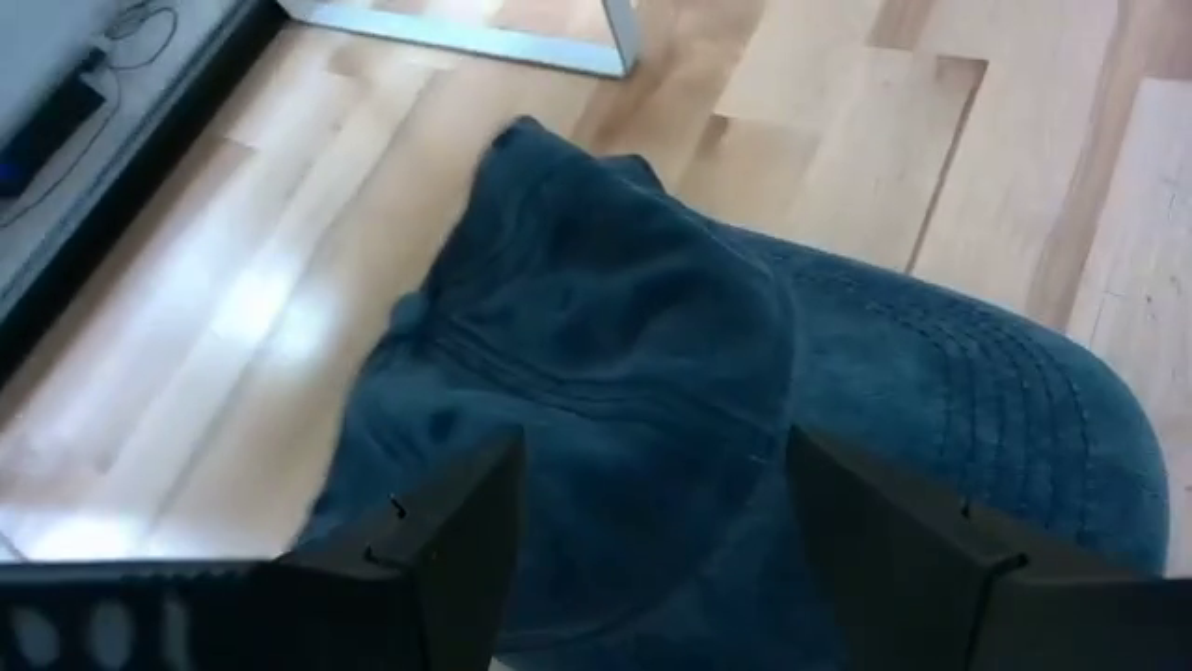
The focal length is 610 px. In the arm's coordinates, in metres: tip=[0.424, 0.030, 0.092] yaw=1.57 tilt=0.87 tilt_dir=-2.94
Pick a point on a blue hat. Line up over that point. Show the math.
Blue hat: at (708, 410)
Going straight down, the gripper lands at: (675, 485)
Error right in the image ≈ 0.009 m
Error up in the image ≈ 0.016 m
Image right, in the arm's axes = (cos(yaw), sin(yaw)) = (cos(1.57), sin(1.57)) = (0.001, 1.000)
Image up, in the arm's axes = (-sin(yaw), cos(yaw)) = (-1.000, 0.001)
Move = error right × image right + error up × image up = 0.009 × (0.001, 1.000) + 0.016 × (-1.000, 0.001) = (-0.016, 0.009) m
Goal = tip + move = (0.424, 0.030) + (-0.016, 0.009) = (0.408, 0.039) m
Distance to move = √((-0.016)² + 0.009²) = 0.018 m
Already lined up (within 0.02 m)? 0.018 < 0.02, so yes
